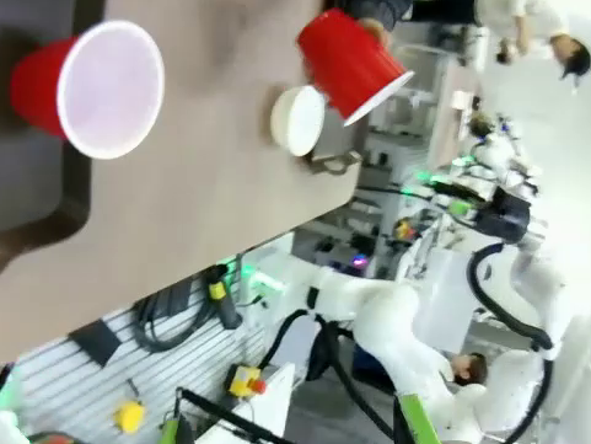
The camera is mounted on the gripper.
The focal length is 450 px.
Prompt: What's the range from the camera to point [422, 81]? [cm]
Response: Approximately 404.5 cm

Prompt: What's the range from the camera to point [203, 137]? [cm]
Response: Approximately 57.0 cm

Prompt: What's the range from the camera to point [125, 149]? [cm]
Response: Approximately 31.6 cm

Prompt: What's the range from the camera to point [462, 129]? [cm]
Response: Approximately 290.2 cm

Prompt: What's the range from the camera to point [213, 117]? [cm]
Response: Approximately 57.6 cm

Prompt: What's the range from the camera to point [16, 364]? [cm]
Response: Approximately 51.8 cm

